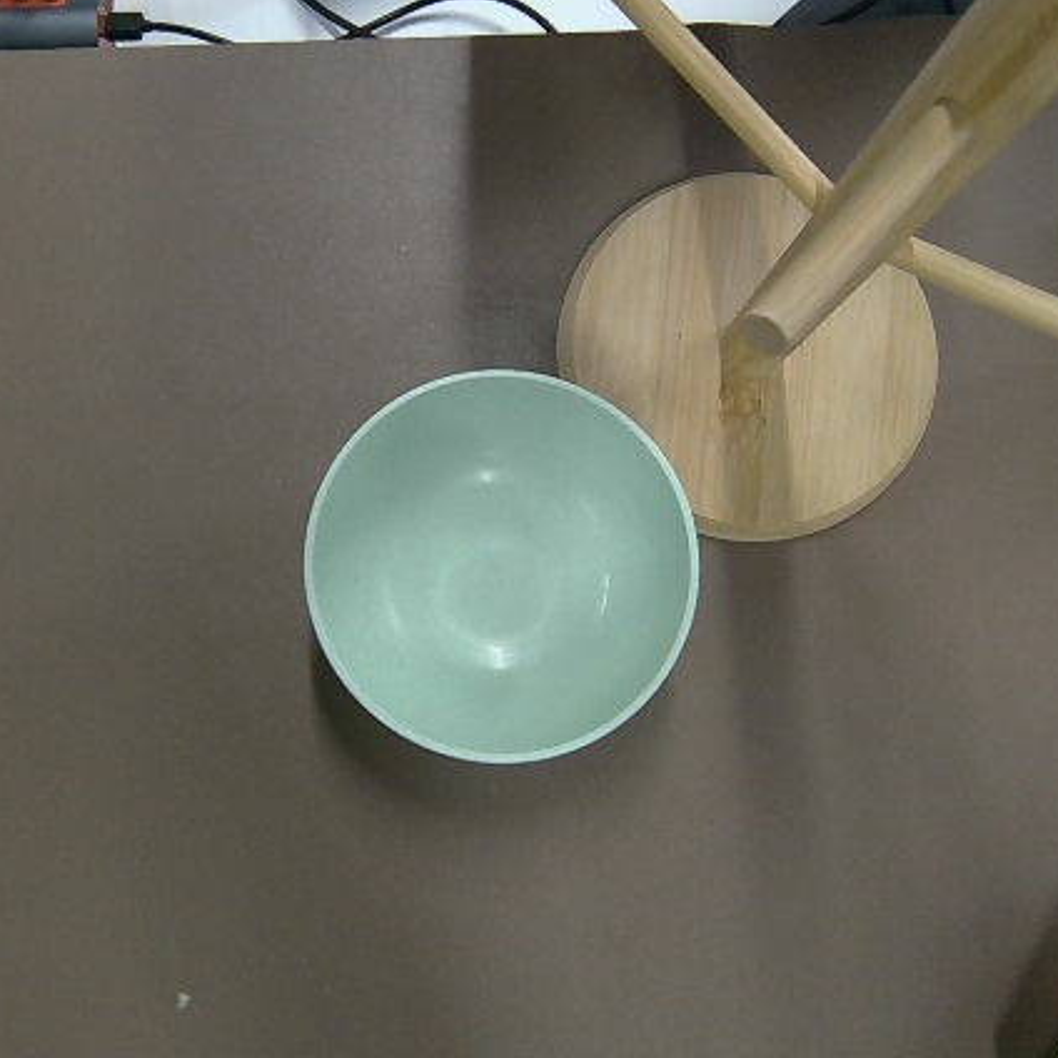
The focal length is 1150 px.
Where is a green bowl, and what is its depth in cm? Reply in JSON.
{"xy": [502, 565], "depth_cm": 44.0}
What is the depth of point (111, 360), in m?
0.466
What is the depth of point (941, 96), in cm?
24.5
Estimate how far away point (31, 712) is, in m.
0.438
